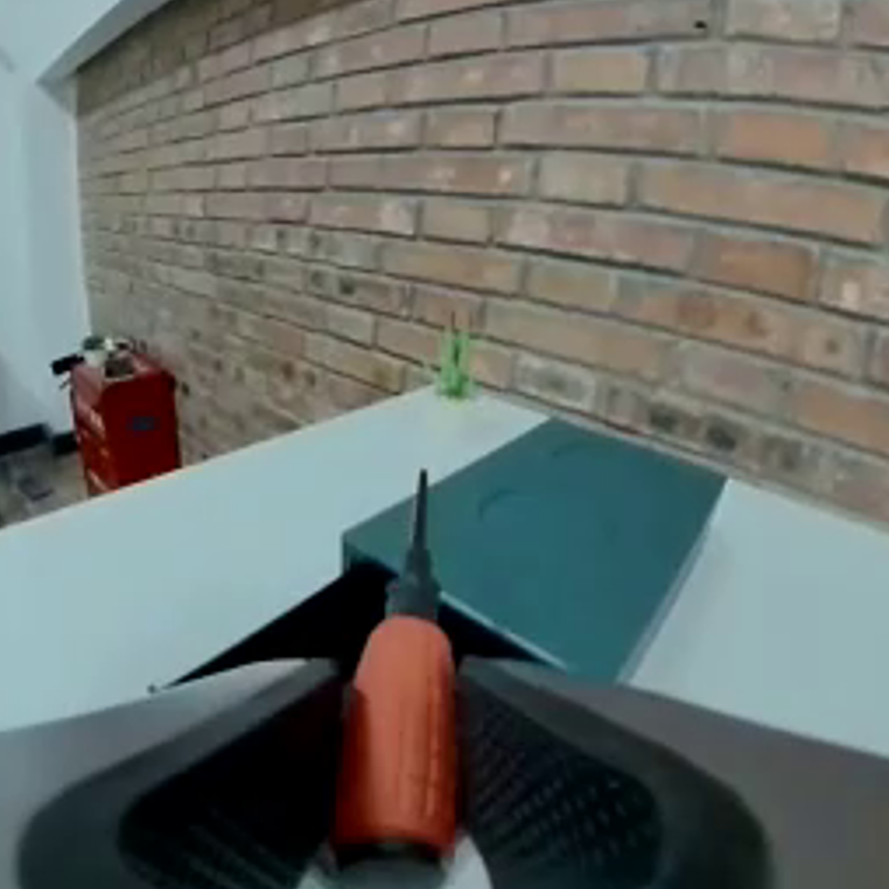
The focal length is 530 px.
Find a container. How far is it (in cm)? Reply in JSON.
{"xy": [561, 530], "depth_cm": 27.6}
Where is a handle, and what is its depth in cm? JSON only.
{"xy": [400, 736], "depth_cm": 9.7}
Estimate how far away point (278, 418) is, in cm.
101.3
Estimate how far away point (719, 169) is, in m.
0.427
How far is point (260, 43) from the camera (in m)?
0.811
